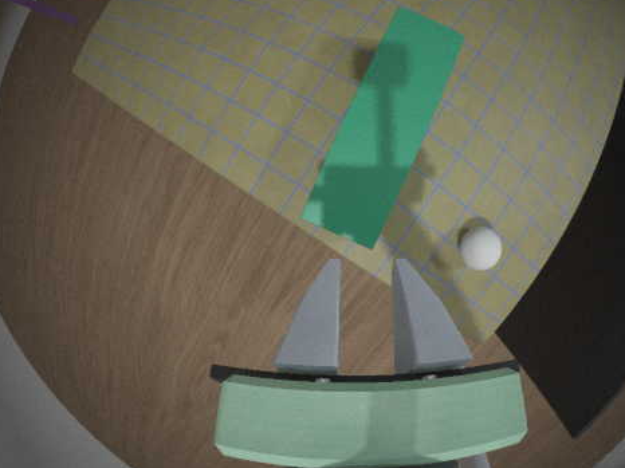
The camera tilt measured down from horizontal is 75°.
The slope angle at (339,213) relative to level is 0°.
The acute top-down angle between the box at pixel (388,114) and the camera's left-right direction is 67°.
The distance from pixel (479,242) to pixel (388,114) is 7 inches.
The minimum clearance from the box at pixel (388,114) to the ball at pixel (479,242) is 4 inches.
